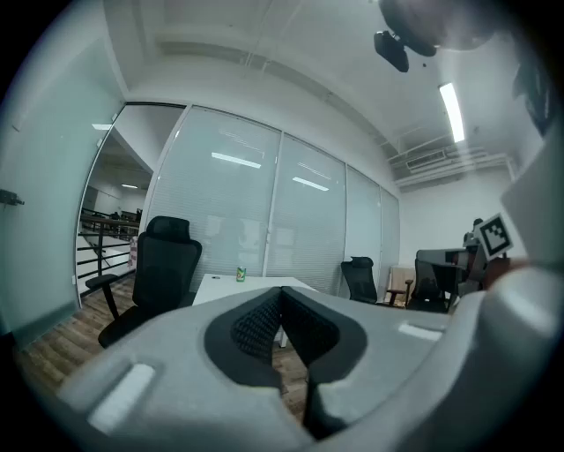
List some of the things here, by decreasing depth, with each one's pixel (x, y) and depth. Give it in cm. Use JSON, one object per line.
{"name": "black office chair", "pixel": [358, 274], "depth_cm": 150.4}
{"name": "green can", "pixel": [241, 274], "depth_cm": 91.5}

